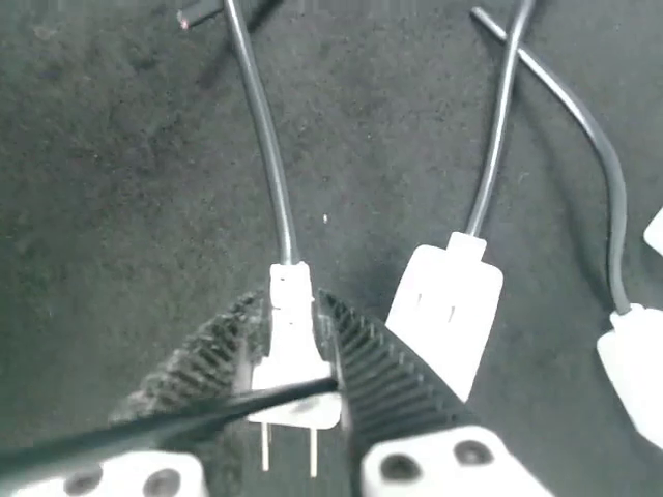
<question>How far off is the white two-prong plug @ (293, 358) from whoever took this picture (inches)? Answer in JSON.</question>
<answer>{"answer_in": 4.7}</answer>
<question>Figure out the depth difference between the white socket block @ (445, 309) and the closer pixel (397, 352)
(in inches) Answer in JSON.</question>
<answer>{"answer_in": 1.3}</answer>
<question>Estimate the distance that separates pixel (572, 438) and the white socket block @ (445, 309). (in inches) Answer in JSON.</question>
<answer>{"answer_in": 3.9}</answer>
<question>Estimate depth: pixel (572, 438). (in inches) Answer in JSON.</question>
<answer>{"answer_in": 7.4}</answer>
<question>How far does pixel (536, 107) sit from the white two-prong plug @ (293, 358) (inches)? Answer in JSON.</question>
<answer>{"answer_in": 4.8}</answer>
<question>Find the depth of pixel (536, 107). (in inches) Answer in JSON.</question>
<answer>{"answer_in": 6.5}</answer>
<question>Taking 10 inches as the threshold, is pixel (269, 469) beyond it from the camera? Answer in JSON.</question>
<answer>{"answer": false}</answer>
